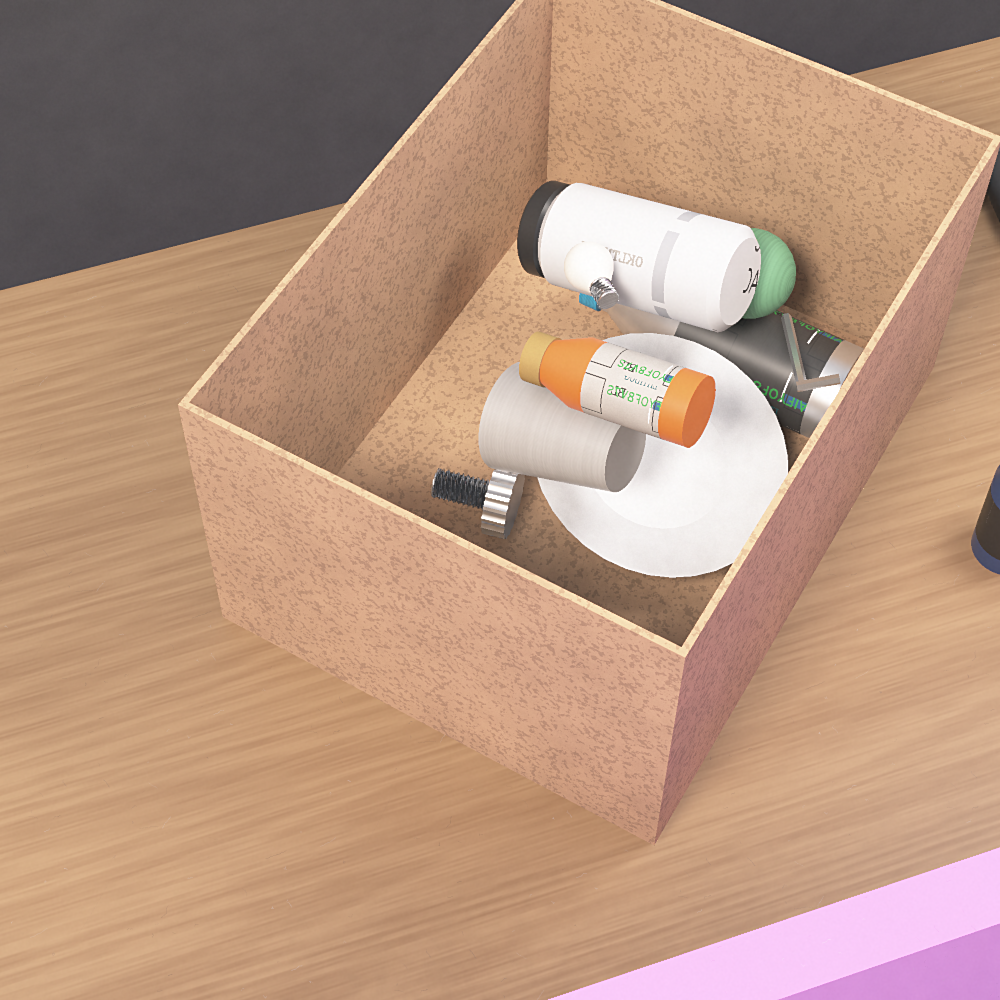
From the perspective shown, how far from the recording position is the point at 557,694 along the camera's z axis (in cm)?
109.1

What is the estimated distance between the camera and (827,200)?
1291 mm

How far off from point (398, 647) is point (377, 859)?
4.86 inches

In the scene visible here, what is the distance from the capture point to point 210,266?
1.410 m

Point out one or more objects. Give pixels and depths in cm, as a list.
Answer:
- hex key (798,363): 126.2 cm
- jar (645,252): 121.5 cm

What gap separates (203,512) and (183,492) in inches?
6.10

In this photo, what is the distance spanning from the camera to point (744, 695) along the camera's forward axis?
1225 millimetres

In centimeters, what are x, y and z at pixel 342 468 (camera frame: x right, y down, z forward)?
(-10.1, -2.0, 131.2)

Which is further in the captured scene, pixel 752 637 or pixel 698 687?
pixel 752 637

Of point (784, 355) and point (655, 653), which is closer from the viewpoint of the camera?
point (655, 653)

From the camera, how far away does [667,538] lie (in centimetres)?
124.7

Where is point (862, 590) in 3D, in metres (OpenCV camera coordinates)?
(0.225, 0.056, 1.267)

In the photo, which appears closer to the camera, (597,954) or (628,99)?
(597,954)

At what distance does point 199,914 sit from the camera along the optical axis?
3.760 feet

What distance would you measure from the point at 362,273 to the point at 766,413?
0.900 ft

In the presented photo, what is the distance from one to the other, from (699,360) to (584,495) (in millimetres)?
123

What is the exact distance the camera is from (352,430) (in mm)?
1300

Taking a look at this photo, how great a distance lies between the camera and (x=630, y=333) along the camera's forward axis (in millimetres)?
1328
